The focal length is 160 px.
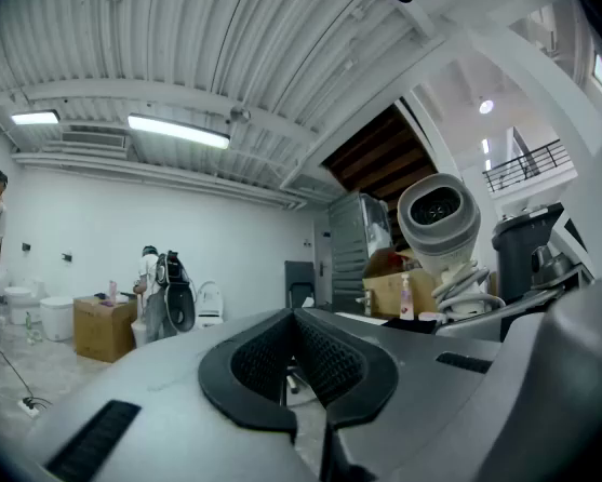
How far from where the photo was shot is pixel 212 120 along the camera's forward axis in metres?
1.50

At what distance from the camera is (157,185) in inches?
79.55

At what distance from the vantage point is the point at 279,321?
0.325 ft

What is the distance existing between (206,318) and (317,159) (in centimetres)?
272.8

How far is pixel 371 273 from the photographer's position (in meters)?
1.29

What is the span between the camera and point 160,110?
1.16 meters

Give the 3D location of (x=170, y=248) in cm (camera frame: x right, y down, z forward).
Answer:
(-196.0, 13.7, 204.1)

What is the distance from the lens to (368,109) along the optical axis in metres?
1.29

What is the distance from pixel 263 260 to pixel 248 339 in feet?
9.38

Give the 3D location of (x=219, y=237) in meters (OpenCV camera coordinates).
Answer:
(-1.333, -0.050, 2.504)

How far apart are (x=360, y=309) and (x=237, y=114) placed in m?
1.97

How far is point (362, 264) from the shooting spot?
4.957ft

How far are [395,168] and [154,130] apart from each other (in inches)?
113.82

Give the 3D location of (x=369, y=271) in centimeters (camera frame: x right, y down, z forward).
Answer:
(53.4, 24.5, 124.0)

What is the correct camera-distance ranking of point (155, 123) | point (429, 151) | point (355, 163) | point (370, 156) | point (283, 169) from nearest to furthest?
1. point (155, 123)
2. point (429, 151)
3. point (370, 156)
4. point (355, 163)
5. point (283, 169)

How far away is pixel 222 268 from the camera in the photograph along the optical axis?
2.42 m

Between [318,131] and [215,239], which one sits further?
[215,239]

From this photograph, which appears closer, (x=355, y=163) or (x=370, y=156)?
(x=370, y=156)

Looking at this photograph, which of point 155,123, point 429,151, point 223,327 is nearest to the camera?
point 223,327

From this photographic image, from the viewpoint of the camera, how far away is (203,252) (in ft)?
7.59

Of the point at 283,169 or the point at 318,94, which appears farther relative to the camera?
the point at 283,169

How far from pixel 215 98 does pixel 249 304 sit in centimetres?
283.6

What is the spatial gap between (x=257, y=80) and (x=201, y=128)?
76.0 centimetres
